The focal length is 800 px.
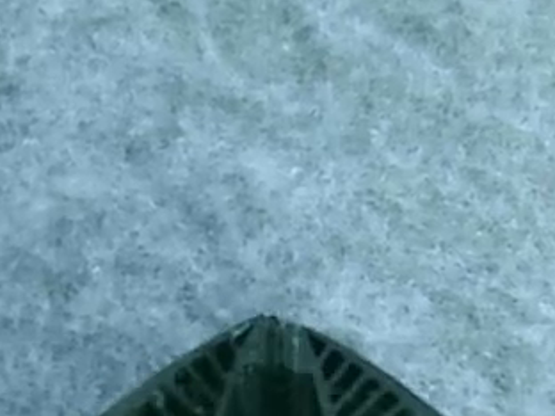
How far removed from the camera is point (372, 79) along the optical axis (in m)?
0.155

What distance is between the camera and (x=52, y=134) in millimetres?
145

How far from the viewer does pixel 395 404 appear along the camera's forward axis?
104 mm

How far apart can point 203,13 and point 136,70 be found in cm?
1.7

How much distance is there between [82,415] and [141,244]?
3.0 cm

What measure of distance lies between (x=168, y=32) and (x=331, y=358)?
0.072 metres

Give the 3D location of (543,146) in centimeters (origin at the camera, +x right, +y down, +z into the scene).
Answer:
(5.3, -1.2, 15.7)

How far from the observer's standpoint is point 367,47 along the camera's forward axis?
0.157 m

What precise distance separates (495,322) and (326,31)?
6.5cm

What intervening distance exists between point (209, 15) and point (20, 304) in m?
0.063

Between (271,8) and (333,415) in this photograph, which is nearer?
(333,415)

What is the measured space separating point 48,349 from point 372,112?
0.072 metres

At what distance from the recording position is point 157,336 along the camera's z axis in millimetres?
139

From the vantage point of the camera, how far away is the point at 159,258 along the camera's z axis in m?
0.142

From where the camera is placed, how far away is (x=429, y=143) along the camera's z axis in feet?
0.505

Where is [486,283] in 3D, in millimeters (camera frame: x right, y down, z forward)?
(40, 14, 150)

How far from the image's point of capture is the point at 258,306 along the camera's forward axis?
0.143 meters

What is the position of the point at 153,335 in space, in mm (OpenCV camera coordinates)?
(-21, 22, 139)

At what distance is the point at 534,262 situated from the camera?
0.498ft
